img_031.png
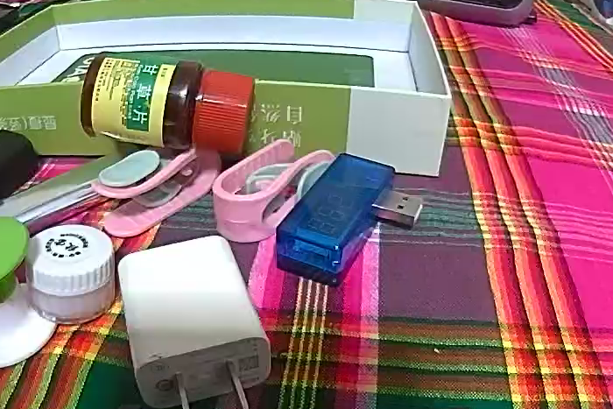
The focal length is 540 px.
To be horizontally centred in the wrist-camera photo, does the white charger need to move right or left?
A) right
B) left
A
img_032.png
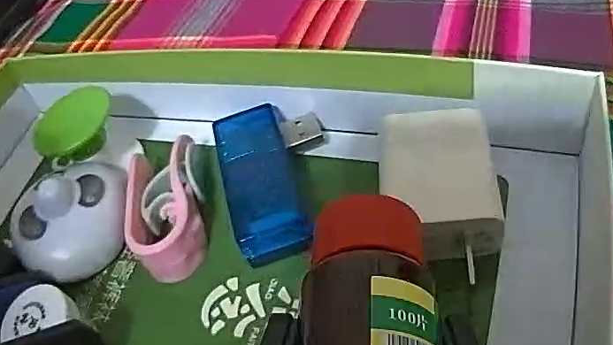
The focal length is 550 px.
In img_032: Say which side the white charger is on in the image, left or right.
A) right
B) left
A
